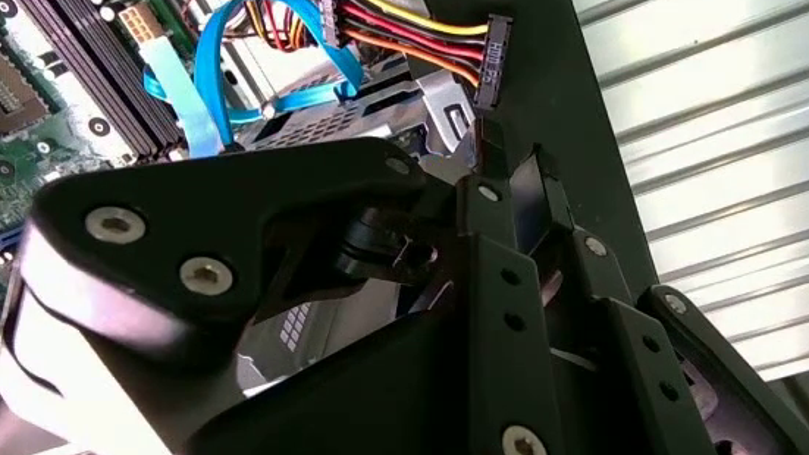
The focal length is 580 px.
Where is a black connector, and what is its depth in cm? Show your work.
Location: (492, 59)
Opposite edges: (484, 111), (501, 15)
Span in the image = sqrt((501 - 484)^2 + (111 - 15)^2) = 97 px
Real span ≈ 2.5 cm
Depth = focal length * real span / span in the image = 580 * 2.5 / 97 = 14.9 cm
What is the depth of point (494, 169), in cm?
13.4
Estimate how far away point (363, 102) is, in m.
0.244
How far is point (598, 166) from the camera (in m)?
0.178
